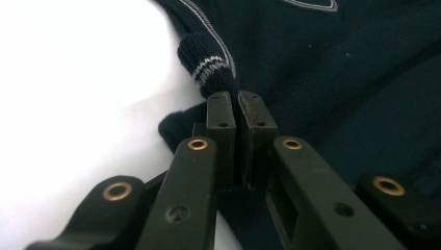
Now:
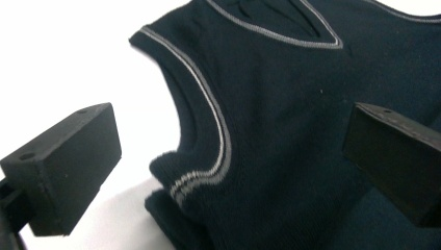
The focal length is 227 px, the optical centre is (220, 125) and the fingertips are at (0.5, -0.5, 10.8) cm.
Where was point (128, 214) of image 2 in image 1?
[144, 121]
